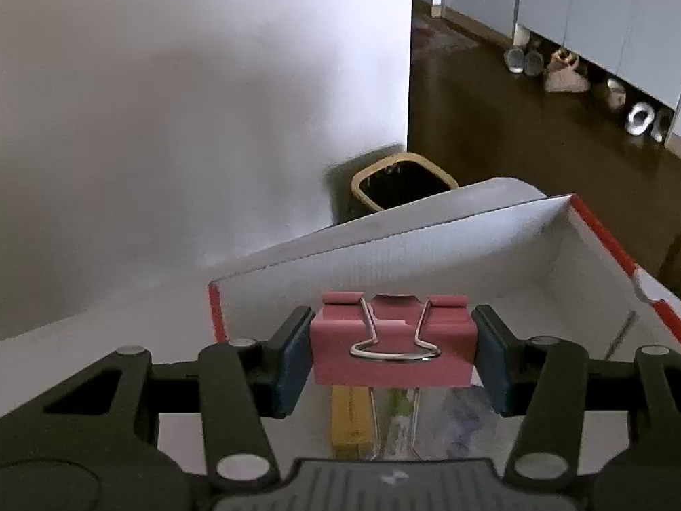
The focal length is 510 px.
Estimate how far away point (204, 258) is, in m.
1.230
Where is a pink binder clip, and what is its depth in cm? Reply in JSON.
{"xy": [388, 339], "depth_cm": 13.4}
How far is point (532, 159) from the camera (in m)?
1.822
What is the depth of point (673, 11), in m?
1.612
